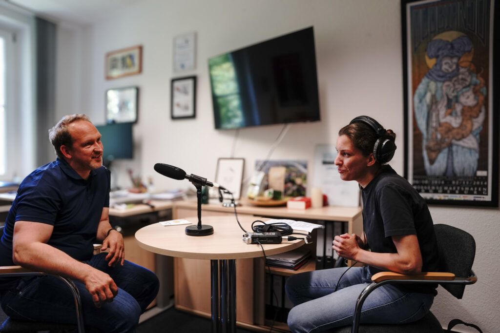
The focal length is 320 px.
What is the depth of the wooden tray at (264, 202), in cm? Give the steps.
Endpoints: (242, 202), (287, 201)
True size: about 30.0 cm
Size in pixels = sqrt((287 - 242)^2 + (202 - 201)^2) = 45 px
Distance from the camera = focal length * true size / size in pixels = 320 * 30.0 / 45 = 213.3 cm
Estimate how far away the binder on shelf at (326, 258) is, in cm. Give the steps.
Endpoints: (328, 221), (327, 268)
True size: about 28.7 cm
Size in pixels = sqrt((328 - 327)^2 + (268 - 221)^2) = 47 px
Distance from the camera = focal length * true size / size in pixels = 320 * 28.7 / 47 = 195.4 cm
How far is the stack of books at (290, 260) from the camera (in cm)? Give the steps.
Endpoints: (266, 264), (310, 254)
True size: about 27.9 cm
Size in pixels = sqrt((310 - 266)^2 + (264 - 254)^2) = 45 px
Distance from the camera = focal length * true size / size in pixels = 320 * 27.9 / 45 = 198.4 cm
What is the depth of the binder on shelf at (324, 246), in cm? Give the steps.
Endpoints: (323, 221), (321, 267)
True size: about 28.5 cm
Size in pixels = sqrt((323 - 321)^2 + (267 - 221)^2) = 46 px
Distance from the camera = focal length * true size / size in pixels = 320 * 28.5 / 46 = 198.3 cm
